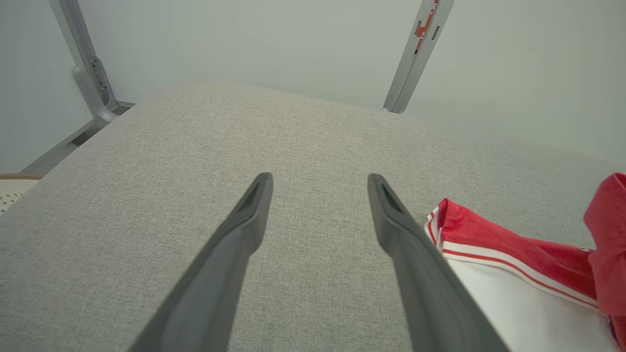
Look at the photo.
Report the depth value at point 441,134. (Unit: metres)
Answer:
roughly 0.436 metres
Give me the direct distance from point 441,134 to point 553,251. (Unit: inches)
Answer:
roughly 9.8 inches
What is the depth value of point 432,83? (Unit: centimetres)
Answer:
roughly 72.0 centimetres
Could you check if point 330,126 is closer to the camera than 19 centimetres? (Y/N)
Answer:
N
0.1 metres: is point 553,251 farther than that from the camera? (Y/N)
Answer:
Y
